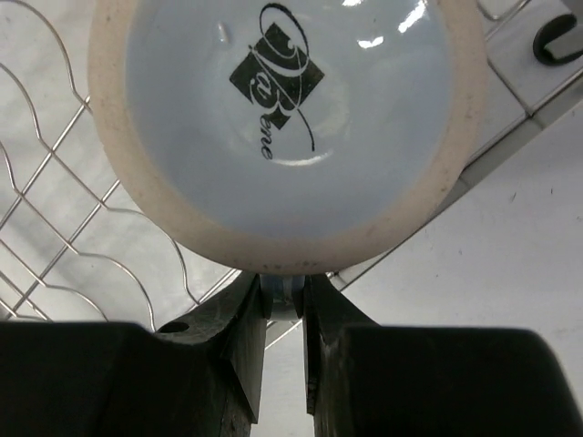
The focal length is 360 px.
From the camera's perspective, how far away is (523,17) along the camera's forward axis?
7.11 inches

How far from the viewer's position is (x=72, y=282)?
283mm

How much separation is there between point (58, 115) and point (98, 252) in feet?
0.335

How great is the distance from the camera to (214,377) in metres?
0.055

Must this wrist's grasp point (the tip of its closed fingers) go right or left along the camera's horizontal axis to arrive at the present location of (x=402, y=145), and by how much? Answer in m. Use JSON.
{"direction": "right", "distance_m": 0.031}

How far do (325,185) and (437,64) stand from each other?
0.041 metres

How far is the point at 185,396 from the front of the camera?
50 mm

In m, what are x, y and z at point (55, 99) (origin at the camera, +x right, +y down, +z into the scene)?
(-0.168, -0.081, 0.244)

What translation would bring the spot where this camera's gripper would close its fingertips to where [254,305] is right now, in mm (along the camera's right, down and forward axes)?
(-6, 4, -58)

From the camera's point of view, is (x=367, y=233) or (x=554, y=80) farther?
(x=554, y=80)

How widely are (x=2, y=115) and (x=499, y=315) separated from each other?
0.367 meters

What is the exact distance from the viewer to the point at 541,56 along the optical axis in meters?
0.182

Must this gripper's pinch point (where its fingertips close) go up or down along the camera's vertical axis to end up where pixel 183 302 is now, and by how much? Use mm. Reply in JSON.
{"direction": "down", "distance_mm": 46}

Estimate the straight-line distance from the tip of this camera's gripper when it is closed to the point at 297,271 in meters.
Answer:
0.057

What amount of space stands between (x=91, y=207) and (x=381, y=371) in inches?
11.07

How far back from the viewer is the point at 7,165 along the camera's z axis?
266 mm

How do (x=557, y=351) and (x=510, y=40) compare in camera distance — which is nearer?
(x=510, y=40)

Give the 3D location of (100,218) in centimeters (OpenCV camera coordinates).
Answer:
(-14.6, 0.2, 26.2)

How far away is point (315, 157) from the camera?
90mm

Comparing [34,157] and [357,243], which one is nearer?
[357,243]

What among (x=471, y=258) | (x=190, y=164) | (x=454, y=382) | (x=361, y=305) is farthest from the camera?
(x=361, y=305)

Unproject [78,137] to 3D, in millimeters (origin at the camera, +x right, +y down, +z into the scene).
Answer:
(-154, -56, 248)

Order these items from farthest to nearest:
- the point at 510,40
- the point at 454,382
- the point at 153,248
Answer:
the point at 153,248 > the point at 510,40 > the point at 454,382

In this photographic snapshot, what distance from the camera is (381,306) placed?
236mm

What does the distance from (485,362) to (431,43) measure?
3.15 inches

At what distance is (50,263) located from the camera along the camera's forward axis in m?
0.282

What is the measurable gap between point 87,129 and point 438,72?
0.241 m
